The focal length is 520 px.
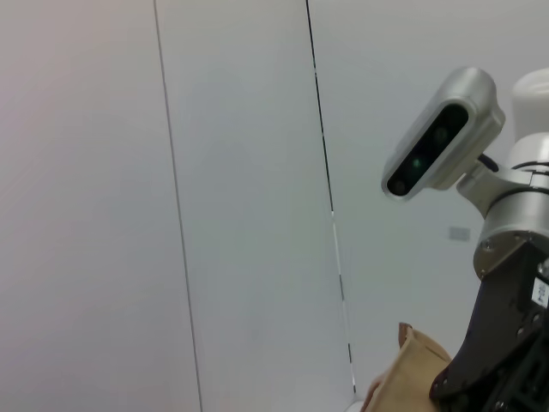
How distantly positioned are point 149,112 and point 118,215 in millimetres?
123

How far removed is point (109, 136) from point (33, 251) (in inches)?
5.50

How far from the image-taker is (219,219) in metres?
0.649

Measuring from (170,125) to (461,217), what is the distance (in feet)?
1.537

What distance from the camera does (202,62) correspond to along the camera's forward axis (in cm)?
65.3

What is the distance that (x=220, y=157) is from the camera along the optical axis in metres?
0.663

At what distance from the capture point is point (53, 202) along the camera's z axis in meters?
0.468

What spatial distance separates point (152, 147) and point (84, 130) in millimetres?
84

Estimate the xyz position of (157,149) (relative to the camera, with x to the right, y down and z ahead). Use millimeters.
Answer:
(-123, -64, 576)

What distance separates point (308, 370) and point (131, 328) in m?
0.344

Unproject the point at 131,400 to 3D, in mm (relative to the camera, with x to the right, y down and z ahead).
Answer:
(-134, 188, 516)

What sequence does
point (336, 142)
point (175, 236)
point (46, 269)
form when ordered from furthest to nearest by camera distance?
point (336, 142)
point (175, 236)
point (46, 269)

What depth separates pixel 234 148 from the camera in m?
0.688

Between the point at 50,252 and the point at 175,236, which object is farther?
the point at 175,236

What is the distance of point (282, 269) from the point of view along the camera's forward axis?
752mm

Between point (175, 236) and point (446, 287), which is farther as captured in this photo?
point (446, 287)

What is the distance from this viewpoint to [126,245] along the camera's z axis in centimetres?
52.9

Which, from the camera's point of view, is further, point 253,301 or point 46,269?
point 253,301

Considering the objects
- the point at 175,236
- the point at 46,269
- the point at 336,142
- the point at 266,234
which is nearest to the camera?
the point at 46,269

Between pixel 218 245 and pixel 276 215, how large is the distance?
136mm

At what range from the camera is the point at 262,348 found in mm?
695

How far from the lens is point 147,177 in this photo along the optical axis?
561mm

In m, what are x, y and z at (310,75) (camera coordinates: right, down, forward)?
(0.068, -0.221, 0.867)
